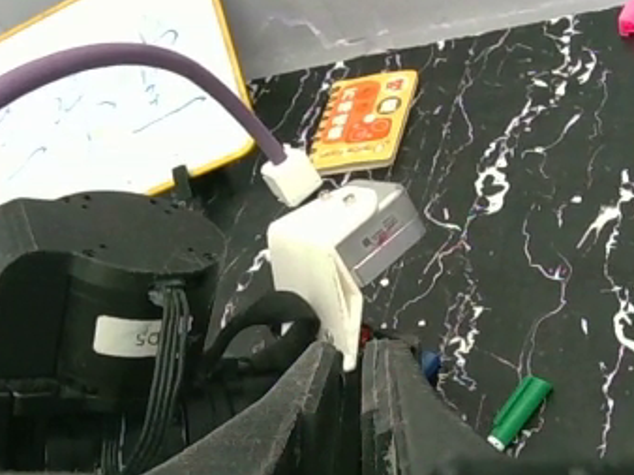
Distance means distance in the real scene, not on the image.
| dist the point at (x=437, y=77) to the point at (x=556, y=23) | 0.103 meters |
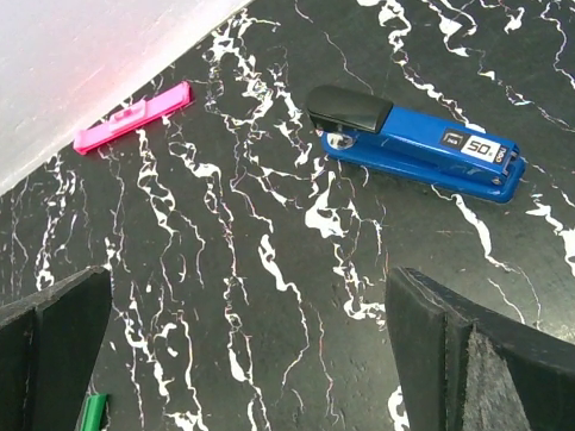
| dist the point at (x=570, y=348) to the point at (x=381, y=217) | 0.262 meters |
